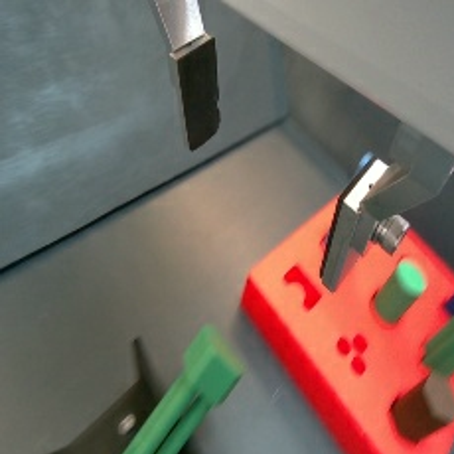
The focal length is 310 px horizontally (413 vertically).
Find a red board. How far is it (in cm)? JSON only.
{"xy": [352, 366], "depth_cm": 32.8}
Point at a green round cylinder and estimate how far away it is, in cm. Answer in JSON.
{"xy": [405, 285], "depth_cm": 31.3}
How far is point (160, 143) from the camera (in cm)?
43.5
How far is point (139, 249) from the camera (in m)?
0.387
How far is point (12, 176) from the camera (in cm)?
33.6
